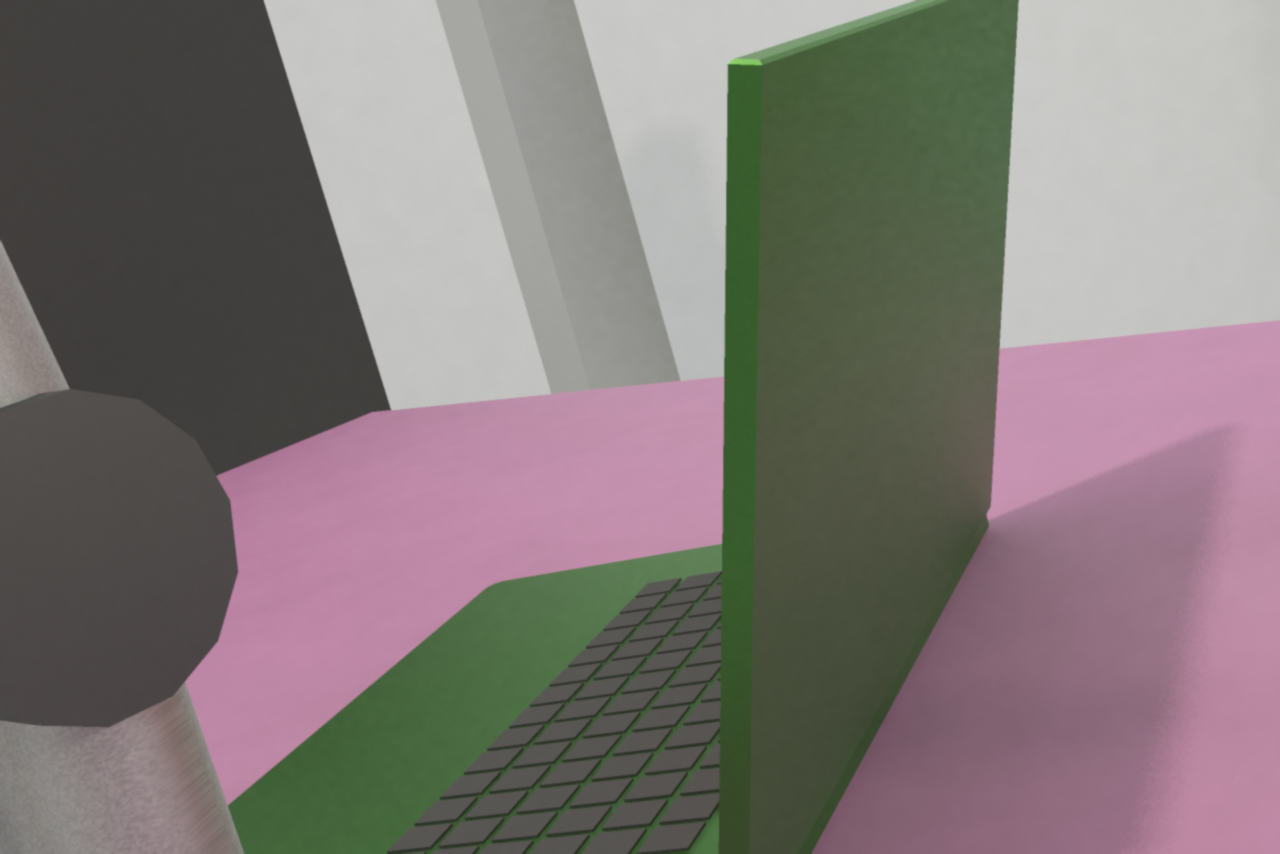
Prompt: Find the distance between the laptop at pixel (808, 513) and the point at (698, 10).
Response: 2980 mm.

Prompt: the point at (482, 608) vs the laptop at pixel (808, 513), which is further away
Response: The point at (482, 608).

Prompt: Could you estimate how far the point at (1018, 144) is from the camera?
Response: 3295 mm.

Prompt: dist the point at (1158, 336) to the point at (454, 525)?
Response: 419 mm.

